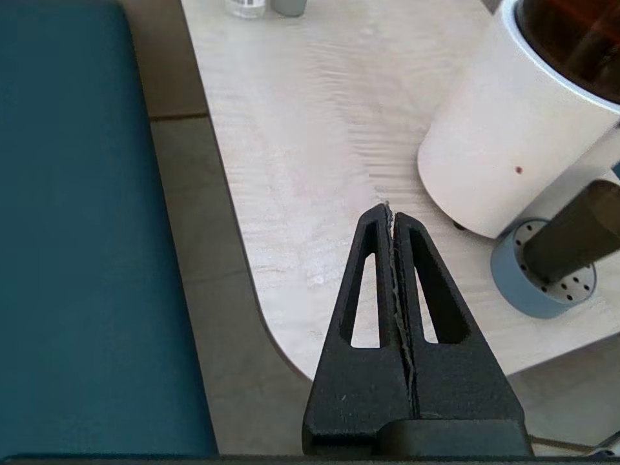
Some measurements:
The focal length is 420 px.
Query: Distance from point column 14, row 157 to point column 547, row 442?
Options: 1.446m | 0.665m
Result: 1.446m
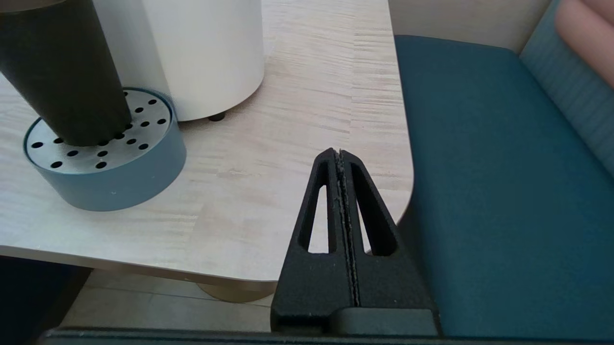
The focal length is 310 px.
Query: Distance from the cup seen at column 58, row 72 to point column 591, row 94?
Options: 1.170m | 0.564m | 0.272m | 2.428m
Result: 1.170m
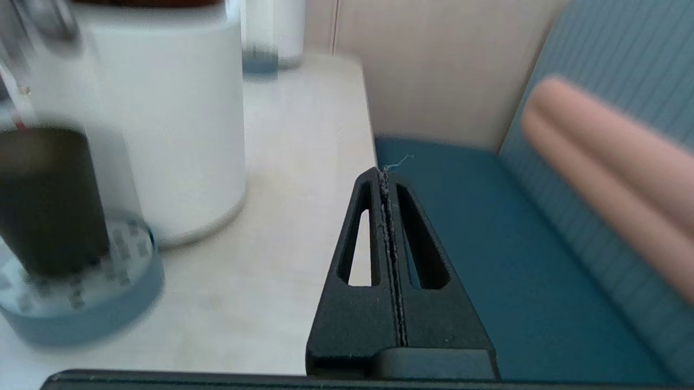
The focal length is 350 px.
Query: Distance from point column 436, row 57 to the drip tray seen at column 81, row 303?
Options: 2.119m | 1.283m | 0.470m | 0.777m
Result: 1.283m
